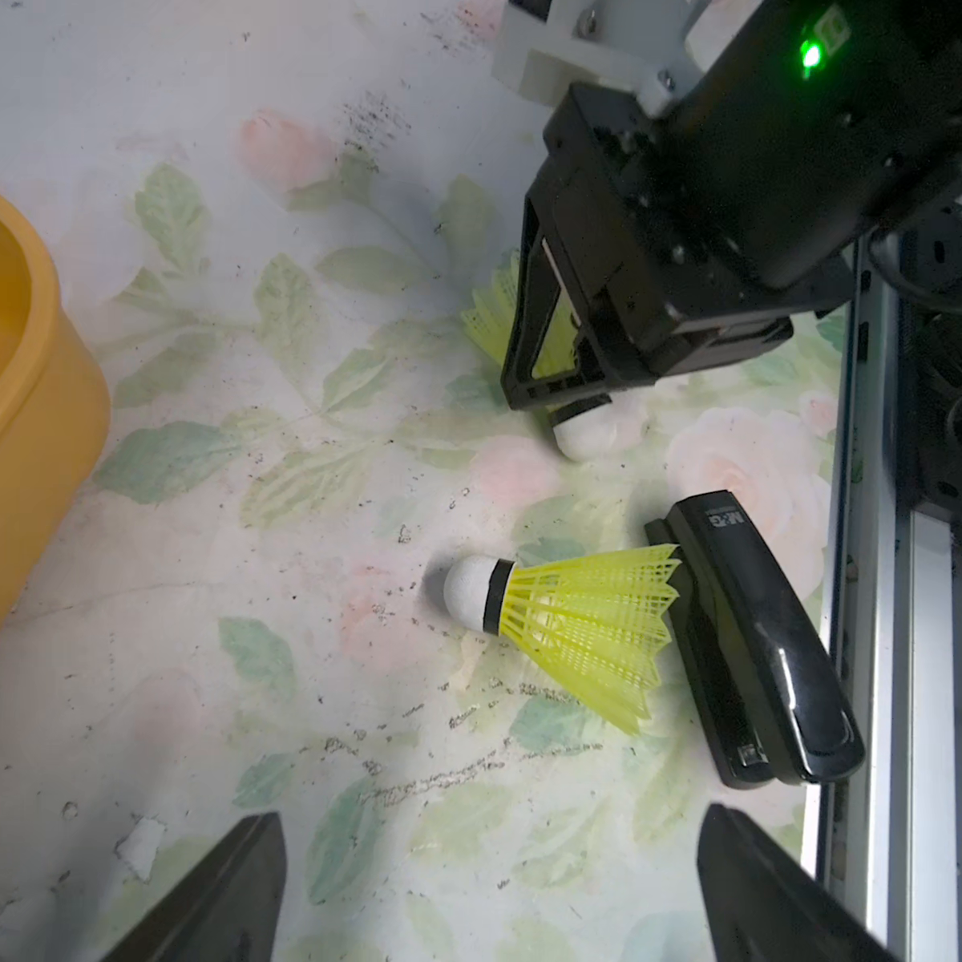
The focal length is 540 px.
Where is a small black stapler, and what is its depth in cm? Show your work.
Location: (777, 719)
Endpoints: (685, 668), (810, 621)
Apparent span = √((810 − 685)² + (668 − 621)²) = 134 px
Physical span ≈ 4.8 cm
Distance = focal length × physical span ÷ apparent span = 540 × 4.8 ÷ 134 = 19.3 cm
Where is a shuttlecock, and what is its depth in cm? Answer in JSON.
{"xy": [580, 609], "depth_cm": 18.1}
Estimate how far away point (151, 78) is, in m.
0.260
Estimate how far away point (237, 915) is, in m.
0.075
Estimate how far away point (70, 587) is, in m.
0.188
